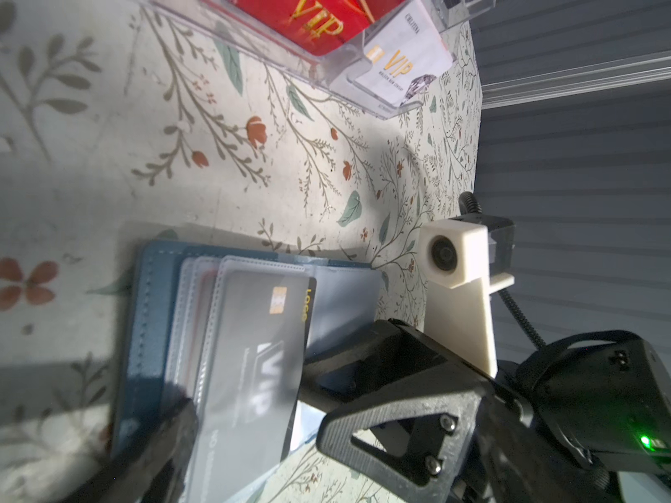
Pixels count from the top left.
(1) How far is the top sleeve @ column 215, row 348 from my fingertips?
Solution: Approximately 0.046 metres.
